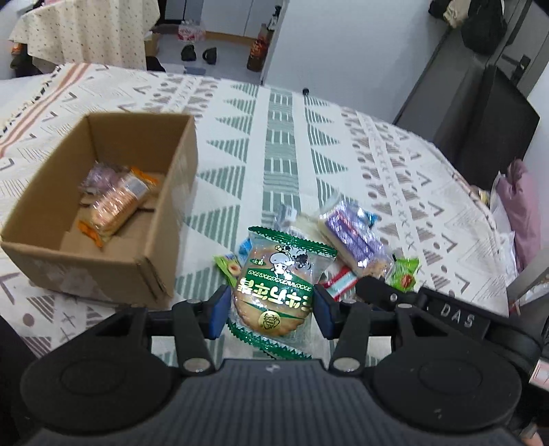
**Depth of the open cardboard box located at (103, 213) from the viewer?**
I'd estimate 22.7 centimeters.

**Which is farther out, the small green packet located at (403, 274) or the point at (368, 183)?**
The point at (368, 183) is more distant.

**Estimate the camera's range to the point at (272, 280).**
It's 13.7 centimeters away.

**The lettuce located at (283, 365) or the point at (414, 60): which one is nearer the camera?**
No lettuce in view, so I can't say.

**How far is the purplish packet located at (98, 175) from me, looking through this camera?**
Depth: 25.6 centimeters.

